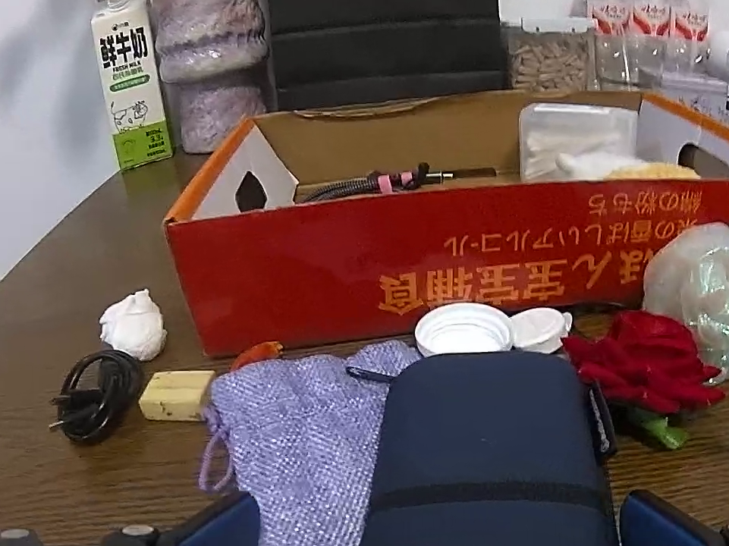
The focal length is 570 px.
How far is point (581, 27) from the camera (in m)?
0.565
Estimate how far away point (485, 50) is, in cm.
57.1
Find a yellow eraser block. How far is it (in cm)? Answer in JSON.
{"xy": [176, 395], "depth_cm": 22.2}
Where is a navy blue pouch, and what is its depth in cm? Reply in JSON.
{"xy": [490, 494], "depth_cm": 14.8}
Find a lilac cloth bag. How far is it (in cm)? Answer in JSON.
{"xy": [301, 440], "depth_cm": 18.9}
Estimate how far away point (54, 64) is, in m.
0.592
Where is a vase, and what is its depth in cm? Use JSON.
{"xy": [211, 50], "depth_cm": 52.7}
